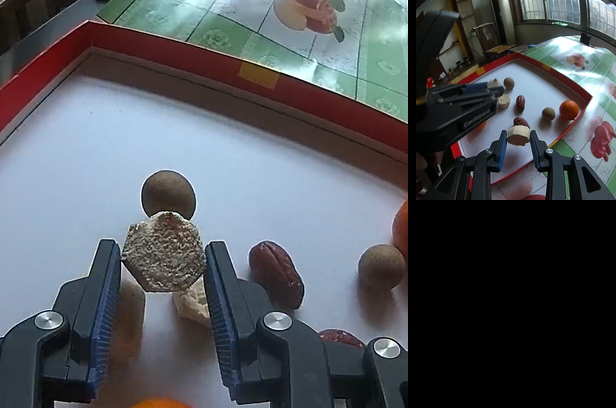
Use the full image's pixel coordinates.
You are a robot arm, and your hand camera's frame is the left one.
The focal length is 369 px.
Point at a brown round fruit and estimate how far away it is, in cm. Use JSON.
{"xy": [168, 195], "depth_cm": 15.4}
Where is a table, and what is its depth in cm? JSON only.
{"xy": [392, 27], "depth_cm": 33.0}
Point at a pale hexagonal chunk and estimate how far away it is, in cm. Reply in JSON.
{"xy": [162, 261], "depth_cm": 11.2}
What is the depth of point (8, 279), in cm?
15.3
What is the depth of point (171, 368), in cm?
13.0
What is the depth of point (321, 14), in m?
0.31
